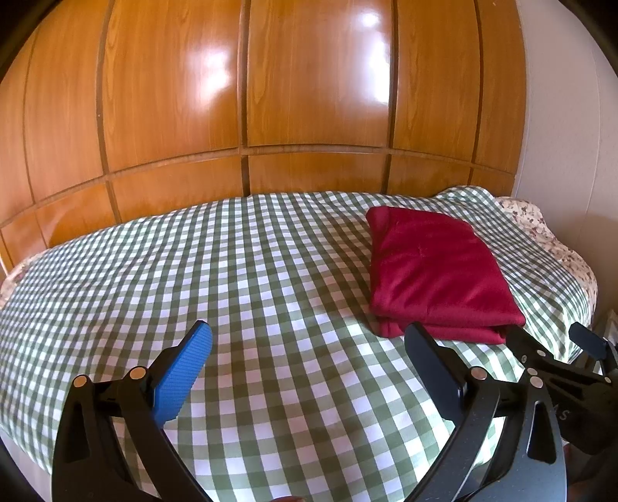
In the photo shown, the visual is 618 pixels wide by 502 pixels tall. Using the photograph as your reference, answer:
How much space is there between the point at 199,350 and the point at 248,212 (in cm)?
42.6

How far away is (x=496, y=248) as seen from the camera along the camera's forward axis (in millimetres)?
424

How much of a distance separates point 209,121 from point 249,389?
0.540 m

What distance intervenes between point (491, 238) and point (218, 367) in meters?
0.631

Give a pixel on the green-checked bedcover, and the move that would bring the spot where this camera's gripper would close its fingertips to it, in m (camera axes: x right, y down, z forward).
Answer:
(251,294), offset (-0.074, 0.014, 0.168)

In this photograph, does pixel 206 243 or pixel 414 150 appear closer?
pixel 206 243

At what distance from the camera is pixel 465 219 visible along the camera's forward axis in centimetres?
53.9

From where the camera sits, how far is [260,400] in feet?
0.578

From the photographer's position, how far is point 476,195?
59.2 centimetres

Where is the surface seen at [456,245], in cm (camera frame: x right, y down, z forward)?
(21.3, -1.6, 29.1)

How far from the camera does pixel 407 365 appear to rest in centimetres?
20.7

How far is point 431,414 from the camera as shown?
0.514ft

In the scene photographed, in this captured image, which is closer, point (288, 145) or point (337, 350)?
point (337, 350)

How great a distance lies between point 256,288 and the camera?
1.006ft

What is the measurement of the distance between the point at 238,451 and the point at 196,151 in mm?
576

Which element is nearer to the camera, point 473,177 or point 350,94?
point 350,94

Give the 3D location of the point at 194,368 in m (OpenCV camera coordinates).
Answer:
(-0.049, 0.048, 0.085)

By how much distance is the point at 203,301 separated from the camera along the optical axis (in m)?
0.285
